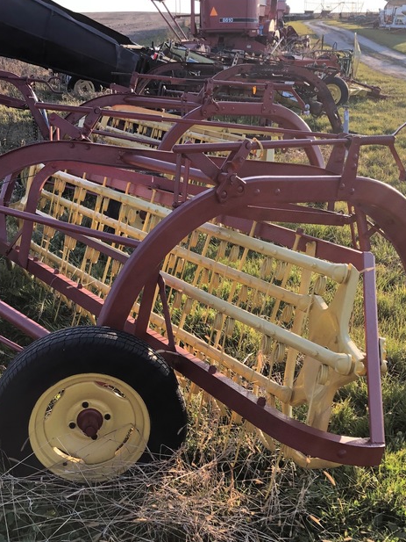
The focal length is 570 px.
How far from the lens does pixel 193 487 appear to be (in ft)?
7.54

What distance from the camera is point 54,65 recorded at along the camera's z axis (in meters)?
4.83

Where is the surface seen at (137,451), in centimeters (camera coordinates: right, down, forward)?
(-27, 74, 226)

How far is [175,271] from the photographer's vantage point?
3.52 meters

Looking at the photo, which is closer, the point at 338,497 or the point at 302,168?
the point at 338,497

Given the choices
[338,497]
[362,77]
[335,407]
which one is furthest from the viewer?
[362,77]

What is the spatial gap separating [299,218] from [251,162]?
0.42 meters

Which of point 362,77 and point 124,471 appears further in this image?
point 362,77

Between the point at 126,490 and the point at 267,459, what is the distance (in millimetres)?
752

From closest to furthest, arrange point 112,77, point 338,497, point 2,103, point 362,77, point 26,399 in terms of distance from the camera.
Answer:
point 26,399 < point 338,497 < point 2,103 < point 112,77 < point 362,77

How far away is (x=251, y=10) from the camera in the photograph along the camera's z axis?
1541 centimetres

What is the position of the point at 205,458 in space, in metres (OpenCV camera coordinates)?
(0.01, 0.89, 2.62)

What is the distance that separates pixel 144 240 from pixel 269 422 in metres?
0.89

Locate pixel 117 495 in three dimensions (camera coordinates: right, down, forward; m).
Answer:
(-0.35, 0.93, 2.24)

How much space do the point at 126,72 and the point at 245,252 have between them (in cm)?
302

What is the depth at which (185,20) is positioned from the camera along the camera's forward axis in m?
16.4

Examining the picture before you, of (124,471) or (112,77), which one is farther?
(112,77)

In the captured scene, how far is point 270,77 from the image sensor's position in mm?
11619

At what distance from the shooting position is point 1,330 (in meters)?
3.61

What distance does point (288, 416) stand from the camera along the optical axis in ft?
7.71

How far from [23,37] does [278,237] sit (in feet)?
8.99

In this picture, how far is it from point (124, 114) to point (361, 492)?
247 cm

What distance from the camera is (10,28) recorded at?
14.5 ft
